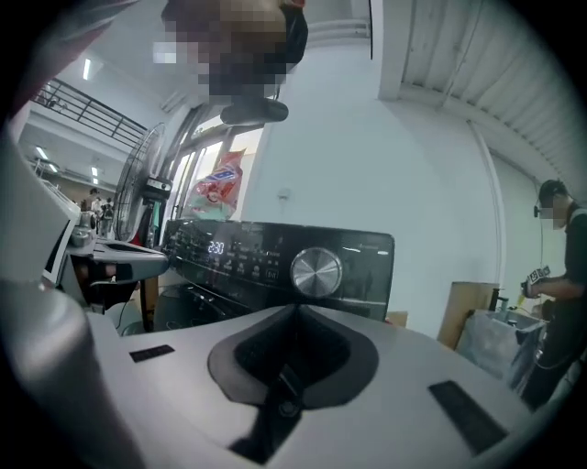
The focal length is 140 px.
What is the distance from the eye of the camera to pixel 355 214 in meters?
0.933

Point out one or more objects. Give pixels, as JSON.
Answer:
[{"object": "person", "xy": [575, 252]}, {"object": "dial", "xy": [315, 270]}]

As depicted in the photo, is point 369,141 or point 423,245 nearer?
point 423,245

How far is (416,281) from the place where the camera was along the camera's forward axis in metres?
0.740

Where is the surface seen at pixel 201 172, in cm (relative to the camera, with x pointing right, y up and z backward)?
(-171.4, 110.3, -209.4)

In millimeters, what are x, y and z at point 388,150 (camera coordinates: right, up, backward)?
(757, 675, -897)

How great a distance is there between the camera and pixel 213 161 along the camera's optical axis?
6.672 ft

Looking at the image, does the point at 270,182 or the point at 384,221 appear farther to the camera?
the point at 270,182

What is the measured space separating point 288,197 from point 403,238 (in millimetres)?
920

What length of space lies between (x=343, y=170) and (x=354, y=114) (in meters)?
0.674

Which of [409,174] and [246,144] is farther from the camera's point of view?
[246,144]

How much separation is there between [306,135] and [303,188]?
569 mm

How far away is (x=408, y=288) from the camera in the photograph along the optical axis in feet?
2.476

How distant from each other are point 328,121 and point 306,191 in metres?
0.782

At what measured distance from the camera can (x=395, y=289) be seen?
78.3 cm

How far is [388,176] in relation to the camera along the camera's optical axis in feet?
2.897

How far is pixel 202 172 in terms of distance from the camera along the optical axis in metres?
2.082

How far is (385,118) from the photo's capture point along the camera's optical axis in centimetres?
92.3
